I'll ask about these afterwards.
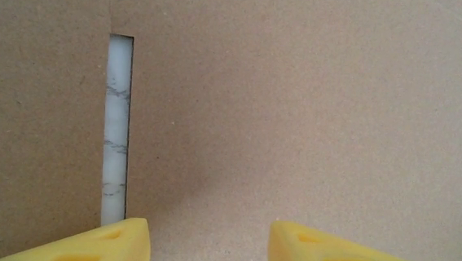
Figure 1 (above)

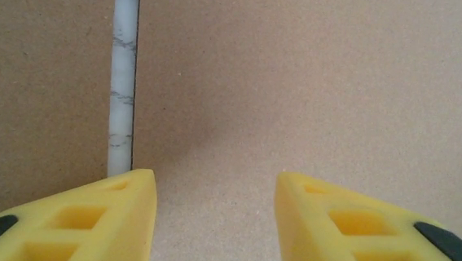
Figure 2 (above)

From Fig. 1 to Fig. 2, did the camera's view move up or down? down
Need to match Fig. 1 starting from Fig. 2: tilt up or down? up
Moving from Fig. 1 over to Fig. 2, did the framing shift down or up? down
